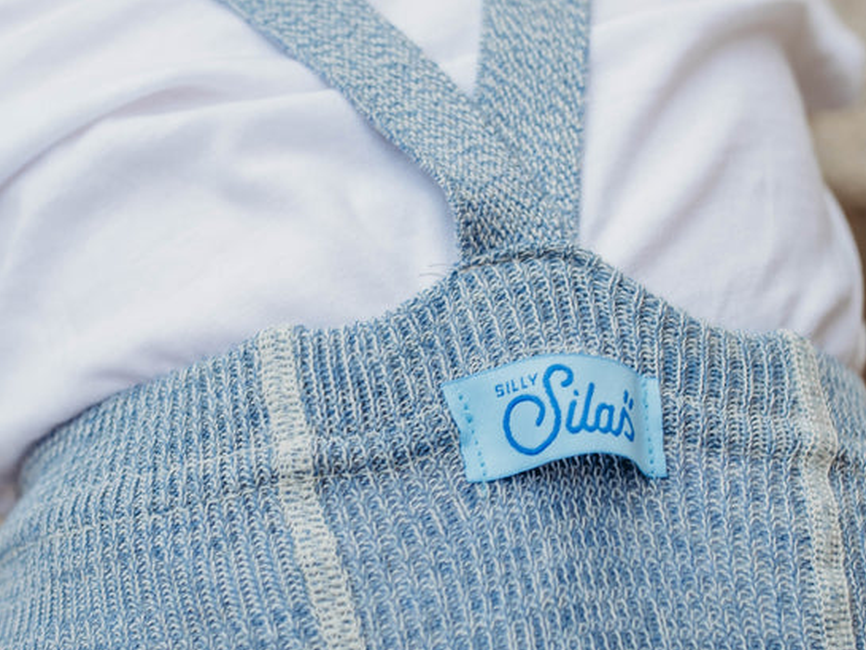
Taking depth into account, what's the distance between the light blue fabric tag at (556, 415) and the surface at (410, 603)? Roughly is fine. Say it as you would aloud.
five centimetres

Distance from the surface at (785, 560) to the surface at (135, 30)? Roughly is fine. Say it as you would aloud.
nineteen centimetres

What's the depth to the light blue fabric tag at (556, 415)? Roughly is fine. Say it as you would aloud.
forty-seven centimetres

